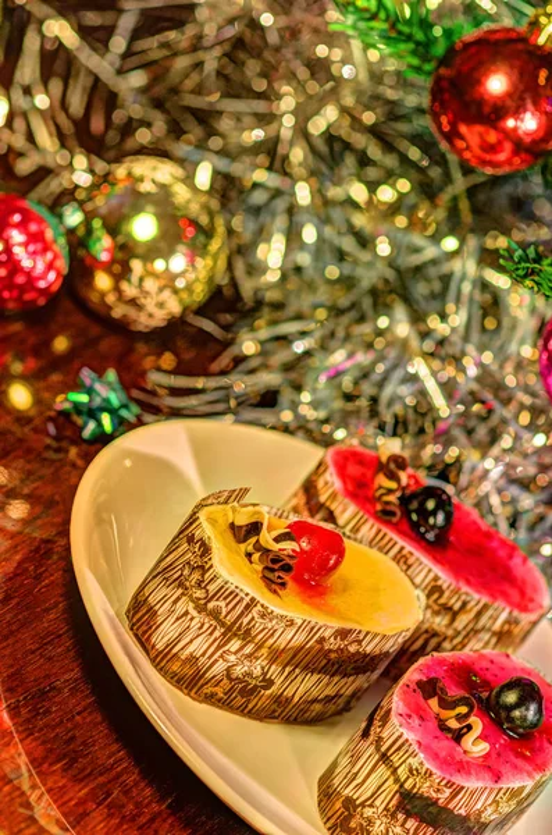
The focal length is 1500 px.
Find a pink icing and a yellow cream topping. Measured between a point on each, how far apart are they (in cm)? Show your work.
Pink icing: pixel (462, 547), depth: about 46.8 cm
Yellow cream topping: pixel (328, 601), depth: about 40.9 cm
Difference across the image: about 4.5 cm
Depth difference = 46.8 - 40.9 = 5.9 cm
Total distance = sqrt(difference across the image^2 + depth difference^2) = sqrt(4.5^2 + 5.9^2) = 7.4 cm
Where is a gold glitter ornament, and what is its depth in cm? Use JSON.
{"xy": [145, 244], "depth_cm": 49.8}
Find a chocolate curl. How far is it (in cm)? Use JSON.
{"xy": [391, 480], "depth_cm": 45.7}
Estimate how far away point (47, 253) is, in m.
0.492
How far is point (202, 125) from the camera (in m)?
0.596
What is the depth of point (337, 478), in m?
0.460
